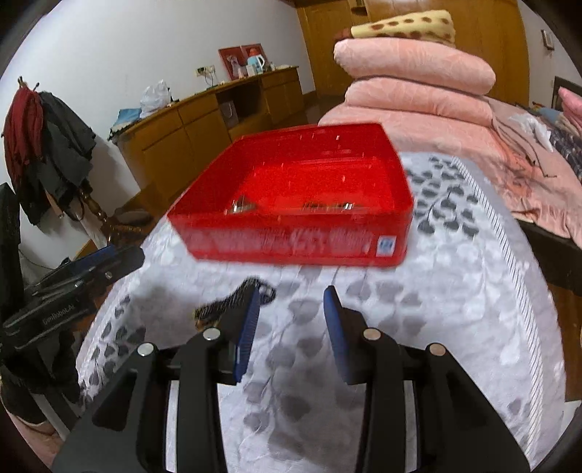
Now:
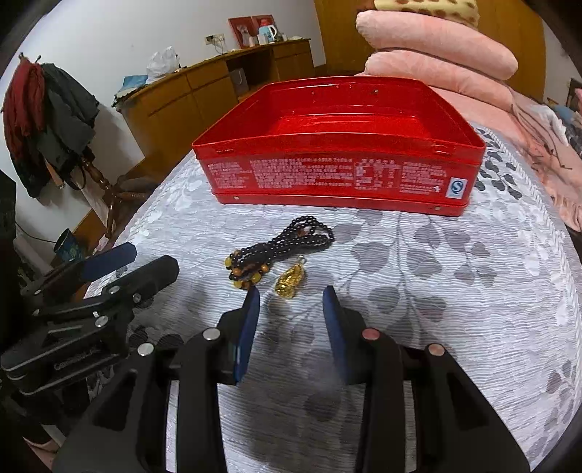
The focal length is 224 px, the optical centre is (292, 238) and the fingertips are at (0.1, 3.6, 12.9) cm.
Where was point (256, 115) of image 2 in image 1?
[227, 172]
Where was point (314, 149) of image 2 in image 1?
[263, 223]
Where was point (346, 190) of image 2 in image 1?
[291, 252]
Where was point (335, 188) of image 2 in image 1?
[283, 250]
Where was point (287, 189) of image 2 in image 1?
[244, 251]
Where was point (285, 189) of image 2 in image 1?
[242, 251]
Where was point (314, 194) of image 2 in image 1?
[266, 255]
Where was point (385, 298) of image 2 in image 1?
[310, 346]
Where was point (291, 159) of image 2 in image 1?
[246, 230]
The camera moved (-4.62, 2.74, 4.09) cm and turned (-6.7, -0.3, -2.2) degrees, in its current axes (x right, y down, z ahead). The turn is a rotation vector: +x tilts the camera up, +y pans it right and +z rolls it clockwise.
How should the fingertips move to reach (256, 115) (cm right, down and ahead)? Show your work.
In image 1: (227, 172)
Lens distortion: large, but it mostly cancels out here
Corrected for the turn = (227, 172) rotated by (6.7, 0.3, 2.2) degrees = (229, 140)
Shift in x = 229 - 256 = -27 px
Pixels from centre = 229 - 292 = -63 px
Depth = (focal length * move right - pixels from centre * move ahead) / shift = (224 * (-4.62) - (-63) * 4.09) / (-27) = (-1034.88 - (-257.67)) / (-27) = -777.21 / (-27) = 28.8 cm
Right of the camera ≈ -5.2 cm
Down from the camera ≈ -17.9 cm
Offset = (right, down, depth) - fingertips = (-5.2, -17.9, 28.8) - (0.1, 3.6, 12.9) = (-5.3, -21.5, 15.9) cm
Between the fingers? no
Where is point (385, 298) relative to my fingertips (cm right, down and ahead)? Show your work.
In image 1: (310, 346)
Lens distortion: too large to triangulate
Depth ≈ 12.9 cm
Right of the camera ≈ 5.9 cm
Down from the camera ≈ 3.8 cm
Offset = (right, down, depth) - fingertips = (5.9, 3.8, 12.9) - (0.1, 3.6, 12.9) = (5.8, 0.2, 0.0) cm
Between the fingers? no
